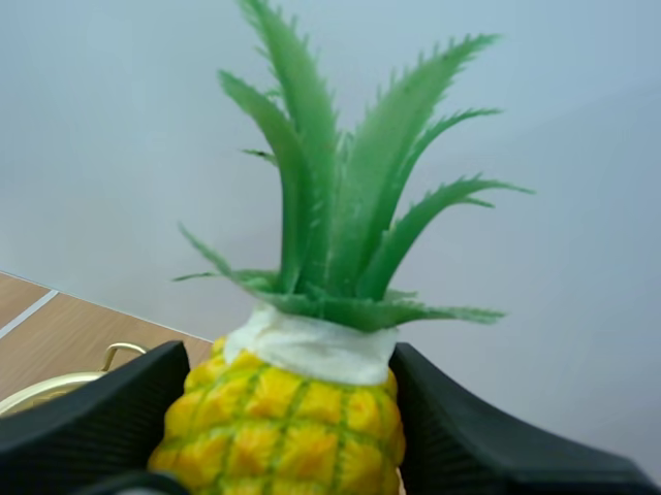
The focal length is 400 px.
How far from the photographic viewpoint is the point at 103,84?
339 mm

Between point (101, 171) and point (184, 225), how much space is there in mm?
97

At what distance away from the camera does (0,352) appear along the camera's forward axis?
459 millimetres

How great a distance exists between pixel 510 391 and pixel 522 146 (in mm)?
267

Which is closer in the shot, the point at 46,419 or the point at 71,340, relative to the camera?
the point at 46,419

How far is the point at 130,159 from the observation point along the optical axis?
0.38 metres

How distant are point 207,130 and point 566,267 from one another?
316mm

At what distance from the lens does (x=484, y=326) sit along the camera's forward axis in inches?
14.85

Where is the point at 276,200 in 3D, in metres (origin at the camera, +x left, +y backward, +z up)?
(0.051, -0.360, 0.046)

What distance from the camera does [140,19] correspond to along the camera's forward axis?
297 millimetres

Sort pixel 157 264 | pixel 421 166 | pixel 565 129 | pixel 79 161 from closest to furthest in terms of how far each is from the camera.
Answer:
1. pixel 565 129
2. pixel 421 166
3. pixel 79 161
4. pixel 157 264

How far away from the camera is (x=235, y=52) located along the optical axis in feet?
0.96

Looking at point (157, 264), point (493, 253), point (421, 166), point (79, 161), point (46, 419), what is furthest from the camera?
point (157, 264)

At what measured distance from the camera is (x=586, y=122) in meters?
0.26

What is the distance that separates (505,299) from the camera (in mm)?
352

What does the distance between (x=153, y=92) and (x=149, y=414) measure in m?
0.31

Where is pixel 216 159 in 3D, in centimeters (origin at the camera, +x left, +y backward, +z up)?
(10.3, -35.1, 8.1)

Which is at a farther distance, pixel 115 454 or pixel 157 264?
pixel 157 264

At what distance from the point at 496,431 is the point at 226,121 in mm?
315

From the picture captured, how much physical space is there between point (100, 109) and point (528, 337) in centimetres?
44.2

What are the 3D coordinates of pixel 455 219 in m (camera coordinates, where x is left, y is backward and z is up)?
(-0.098, -0.321, 0.026)

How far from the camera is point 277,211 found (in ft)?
1.20
